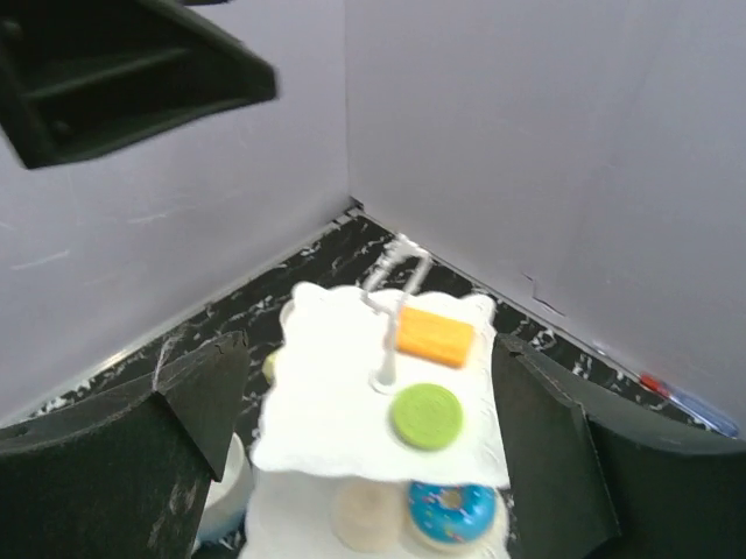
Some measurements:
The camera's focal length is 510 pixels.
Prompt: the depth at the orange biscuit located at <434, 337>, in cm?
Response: The camera is 34.9 centimeters from the orange biscuit located at <434, 337>.

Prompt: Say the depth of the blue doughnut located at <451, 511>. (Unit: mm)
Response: About 365 millimeters from the camera.

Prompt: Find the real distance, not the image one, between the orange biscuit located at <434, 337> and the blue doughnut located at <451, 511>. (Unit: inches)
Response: About 5.1 inches.

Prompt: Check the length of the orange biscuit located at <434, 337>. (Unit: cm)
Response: I'd say 5.1 centimeters.

